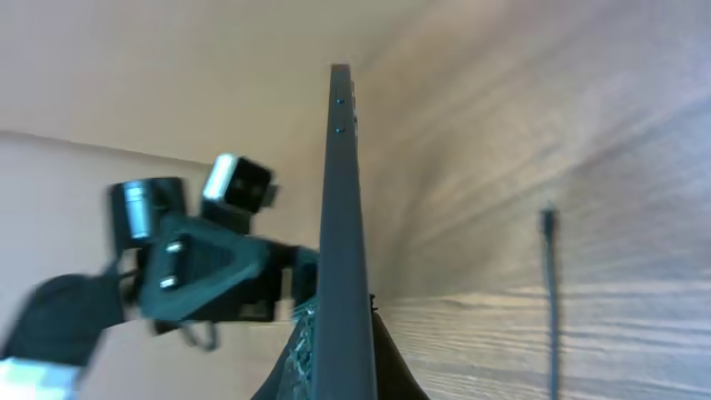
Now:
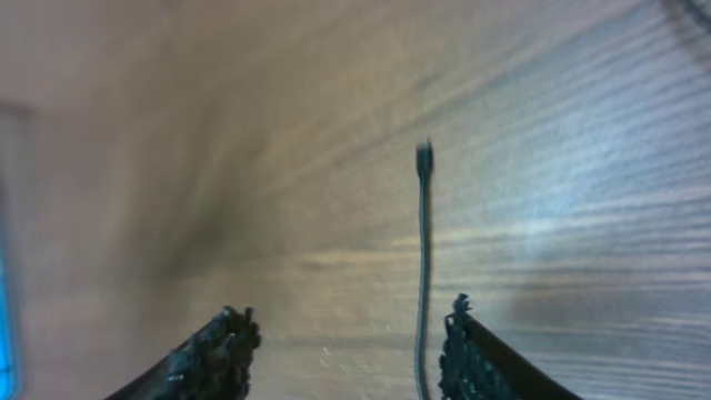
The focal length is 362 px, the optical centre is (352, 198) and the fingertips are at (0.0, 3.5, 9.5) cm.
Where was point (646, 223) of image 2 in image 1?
out of view
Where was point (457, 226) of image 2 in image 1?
[581, 280]
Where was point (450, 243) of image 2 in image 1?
[575, 295]
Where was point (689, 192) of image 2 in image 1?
out of view
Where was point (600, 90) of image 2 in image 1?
out of view
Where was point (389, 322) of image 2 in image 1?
[525, 360]
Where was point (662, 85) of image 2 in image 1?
out of view
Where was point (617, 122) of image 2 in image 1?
out of view
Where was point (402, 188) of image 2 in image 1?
[530, 244]
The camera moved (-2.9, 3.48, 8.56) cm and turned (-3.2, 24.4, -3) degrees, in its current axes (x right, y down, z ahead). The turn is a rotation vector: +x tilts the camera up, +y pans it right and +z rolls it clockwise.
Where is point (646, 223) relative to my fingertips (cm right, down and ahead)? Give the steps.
Match in image 1: out of view, so can't triangulate
Depth by eye ~ 20.5 cm
Right of the camera ~ 16.9 cm
Down from the camera ~ 1.5 cm
Offset = (right, down, depth) - fingertips = (16.9, 1.5, 20.5) - (0.0, 3.5, 9.5) = (16.9, -2.0, 11.0) cm
Between the fingers? no
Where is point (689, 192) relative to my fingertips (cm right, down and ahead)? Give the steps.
Match in image 1: out of view, so can't triangulate
Depth by eye ~ 19.6 cm
Right of the camera ~ 18.5 cm
Down from the camera ~ -0.3 cm
Offset = (right, down, depth) - fingertips = (18.5, -0.3, 19.6) - (0.0, 3.5, 9.5) = (18.5, -3.8, 10.1) cm
Between the fingers? no
